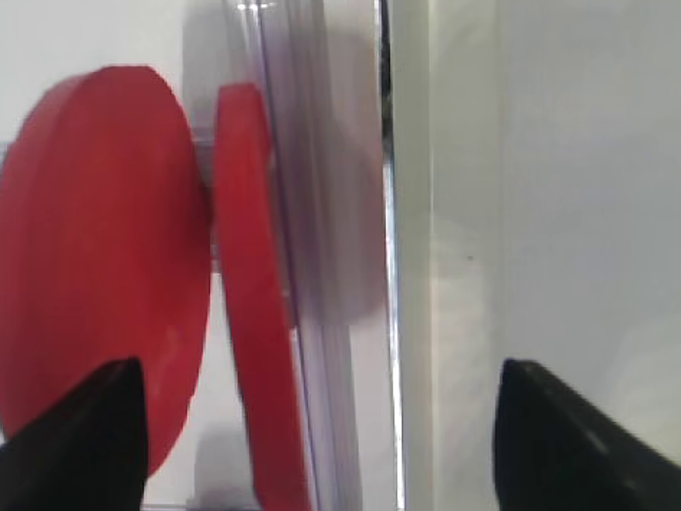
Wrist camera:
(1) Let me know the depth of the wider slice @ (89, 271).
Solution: Somewhere near 110 mm.
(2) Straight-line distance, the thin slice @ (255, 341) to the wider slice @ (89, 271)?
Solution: I get 29 mm.
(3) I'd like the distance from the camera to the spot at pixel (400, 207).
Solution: Roughly 176 mm.
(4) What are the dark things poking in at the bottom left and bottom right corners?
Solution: The gripper's fingers
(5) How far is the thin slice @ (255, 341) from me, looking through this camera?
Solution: It's 105 mm away.
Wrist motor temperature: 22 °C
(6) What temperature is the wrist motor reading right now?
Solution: The wrist motor is reading 22 °C.
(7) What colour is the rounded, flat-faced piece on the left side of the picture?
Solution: The rounded piece on the left is red.
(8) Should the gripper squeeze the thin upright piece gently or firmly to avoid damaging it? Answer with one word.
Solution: Gently
